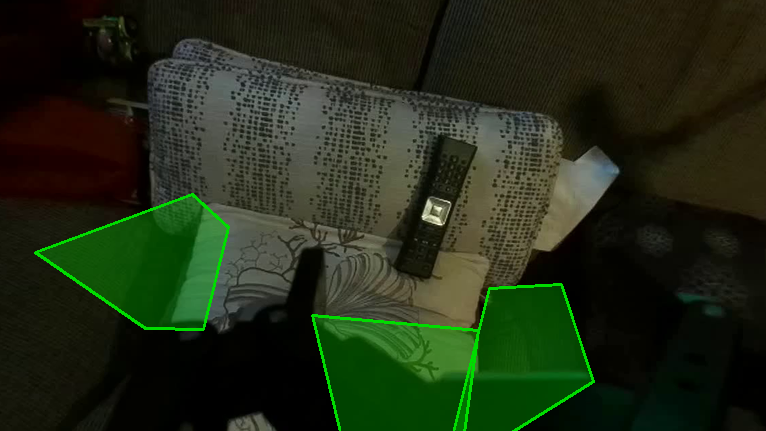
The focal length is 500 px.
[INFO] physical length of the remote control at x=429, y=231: 18.9 centimeters.
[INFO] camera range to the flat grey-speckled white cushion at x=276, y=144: 64.2 centimeters.
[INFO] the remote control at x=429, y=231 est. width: 4.7 centimeters.
